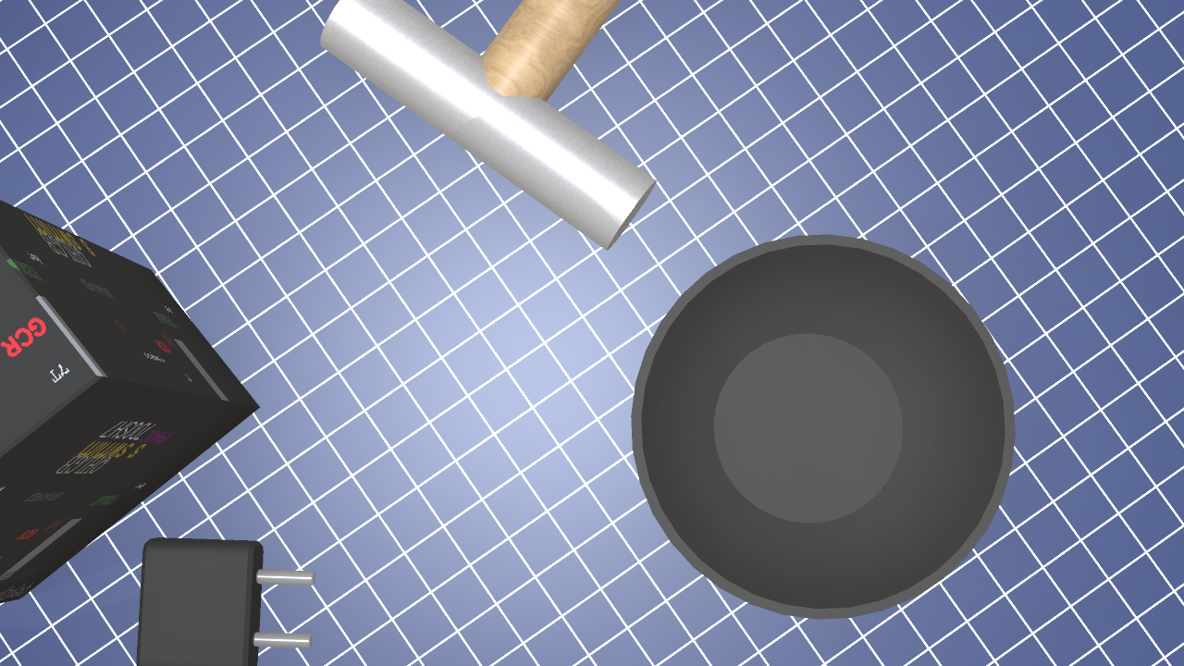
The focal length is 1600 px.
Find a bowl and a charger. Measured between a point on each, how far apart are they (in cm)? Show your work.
Bowl: at (822, 426), depth ≈ 50.0 cm
Charger: at (207, 603), depth ≈ 48.1 cm
Offset in the image plane ≈ 19.5 cm
Depth offset = 50.0 - 48.1 = 1.9 cm
Distance = √(offset in the image plane² + depth offset²) = √(19.5² + 1.9²) = 19.6 cm
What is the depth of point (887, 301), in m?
0.490
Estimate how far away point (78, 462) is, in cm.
39.2
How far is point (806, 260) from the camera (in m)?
0.482
